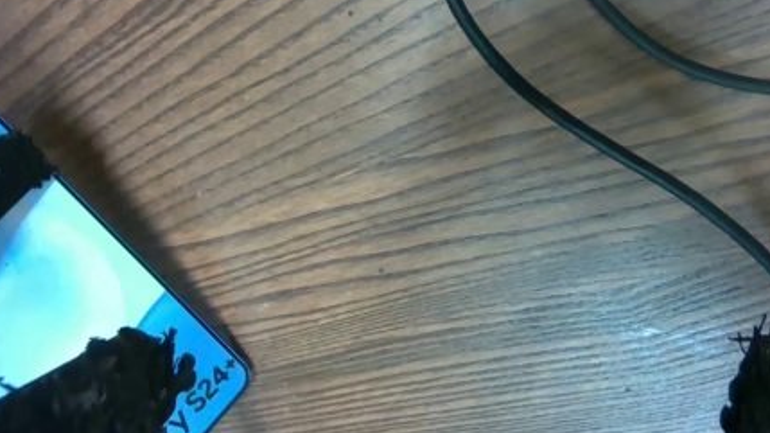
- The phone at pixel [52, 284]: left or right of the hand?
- Left
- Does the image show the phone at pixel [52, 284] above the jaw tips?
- Yes
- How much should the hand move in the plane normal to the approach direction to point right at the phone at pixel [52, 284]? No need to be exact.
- Left 0.16 metres, then down 0.07 metres
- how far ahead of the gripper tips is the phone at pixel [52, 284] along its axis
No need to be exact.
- 0.11 metres
